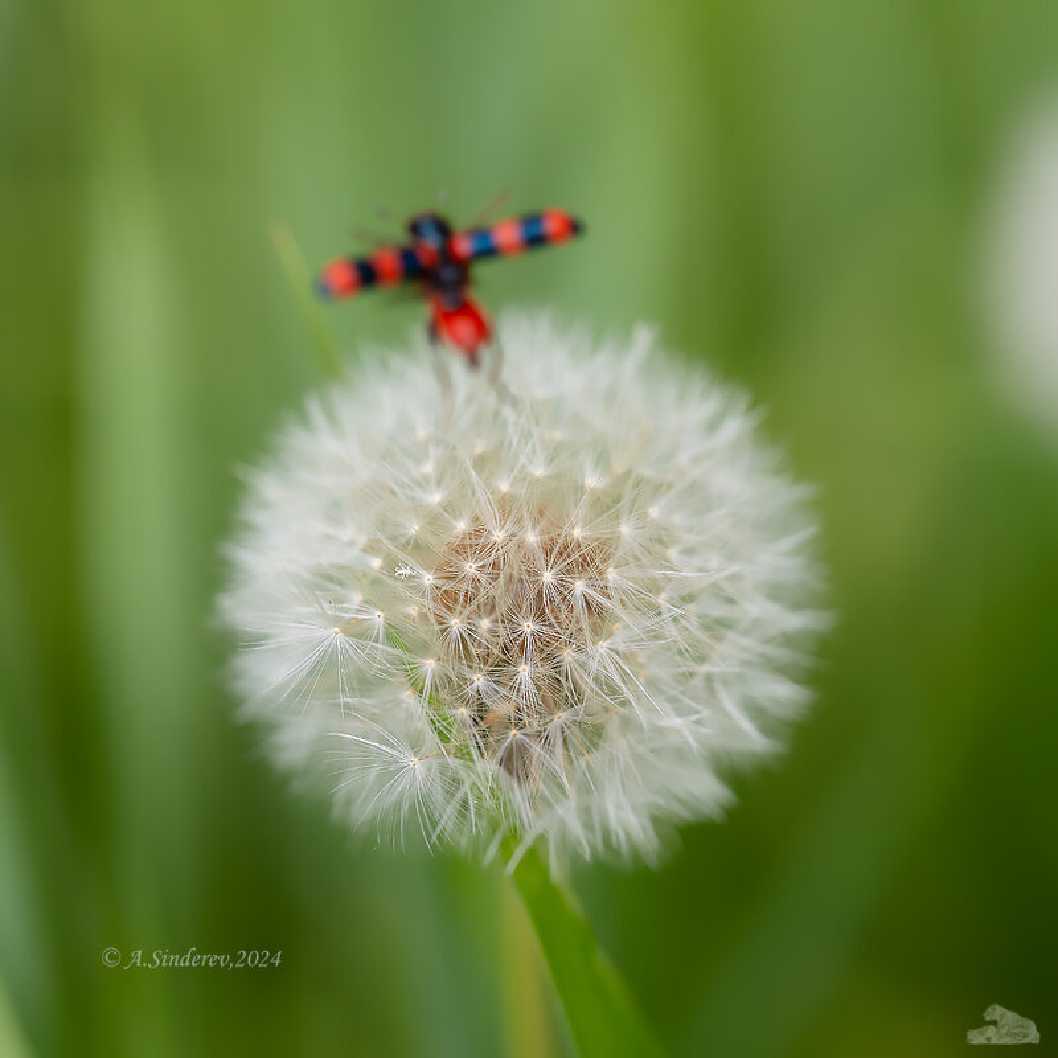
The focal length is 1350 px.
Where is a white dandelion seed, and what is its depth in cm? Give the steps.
Location: (524, 597)
Endpoints: (228, 612), (815, 581)
Span in the image = √((815 - 228)² + (612 - 581)²) = 588 px
Physical span ≈ 4.0 cm
Depth = focal length × physical span / span in the image = 1350 × 4.0 / 588 = 9.2 cm
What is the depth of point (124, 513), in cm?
10.7
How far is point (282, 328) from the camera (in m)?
0.129
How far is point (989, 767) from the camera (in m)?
0.115
